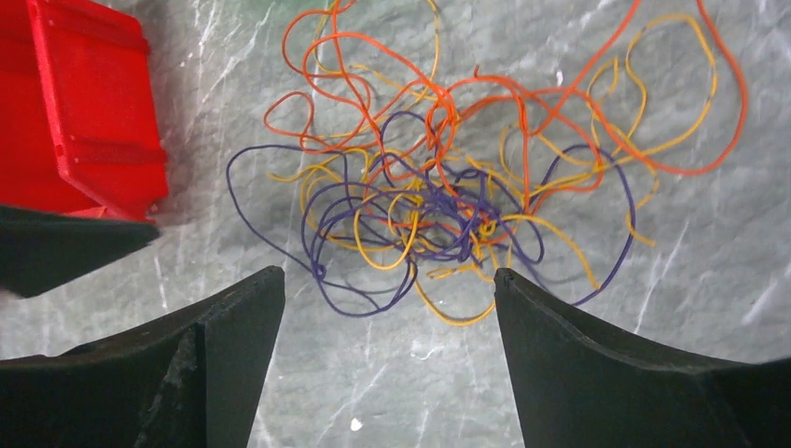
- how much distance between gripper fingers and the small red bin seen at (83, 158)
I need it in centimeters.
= 25
